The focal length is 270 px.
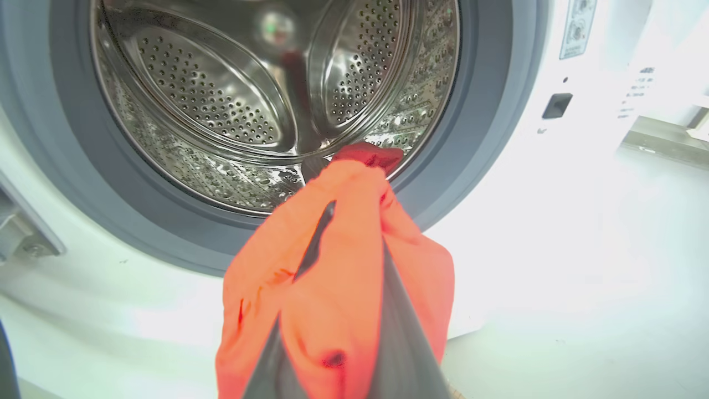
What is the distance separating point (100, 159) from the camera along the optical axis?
0.170 meters

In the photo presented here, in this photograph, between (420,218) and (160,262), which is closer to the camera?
(160,262)

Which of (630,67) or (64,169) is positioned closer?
(64,169)

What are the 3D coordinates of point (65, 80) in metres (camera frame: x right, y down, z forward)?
(-0.153, -0.060, 0.138)

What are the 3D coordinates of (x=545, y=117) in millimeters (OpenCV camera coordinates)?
(173, -68, 241)

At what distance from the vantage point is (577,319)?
57.4 centimetres

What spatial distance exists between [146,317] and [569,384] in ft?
2.214

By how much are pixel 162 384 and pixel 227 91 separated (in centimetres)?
46.9

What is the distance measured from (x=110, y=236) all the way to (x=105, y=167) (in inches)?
2.25

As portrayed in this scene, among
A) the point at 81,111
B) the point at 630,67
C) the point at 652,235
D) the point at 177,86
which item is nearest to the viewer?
the point at 81,111

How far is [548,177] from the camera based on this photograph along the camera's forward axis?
0.913 feet

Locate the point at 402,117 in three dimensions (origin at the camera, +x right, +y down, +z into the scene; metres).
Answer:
(0.101, -0.153, 0.554)

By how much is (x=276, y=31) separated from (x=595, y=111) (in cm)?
47.0

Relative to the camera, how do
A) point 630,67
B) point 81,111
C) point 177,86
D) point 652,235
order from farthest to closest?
point 652,235, point 177,86, point 630,67, point 81,111

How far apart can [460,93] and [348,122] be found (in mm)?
391

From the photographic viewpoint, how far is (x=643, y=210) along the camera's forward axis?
0.851m

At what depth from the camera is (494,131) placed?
0.770 ft

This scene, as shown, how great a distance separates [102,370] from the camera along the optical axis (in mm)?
265

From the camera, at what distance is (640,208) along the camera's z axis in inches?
33.82

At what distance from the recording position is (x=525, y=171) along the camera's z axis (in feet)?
0.920

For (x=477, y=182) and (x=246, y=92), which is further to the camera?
(x=246, y=92)

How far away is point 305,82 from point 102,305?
1.534 ft

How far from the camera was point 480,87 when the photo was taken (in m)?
0.235
